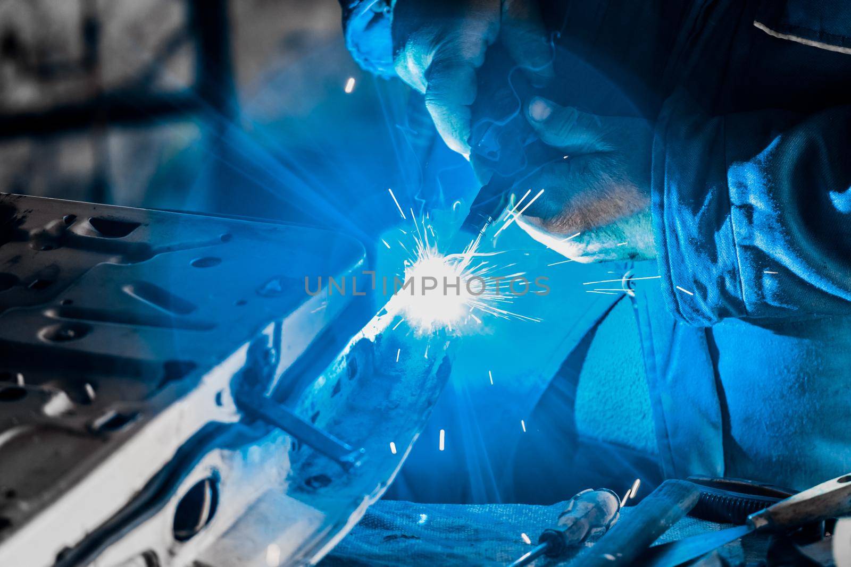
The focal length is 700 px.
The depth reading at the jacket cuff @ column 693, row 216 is 41.2cm.
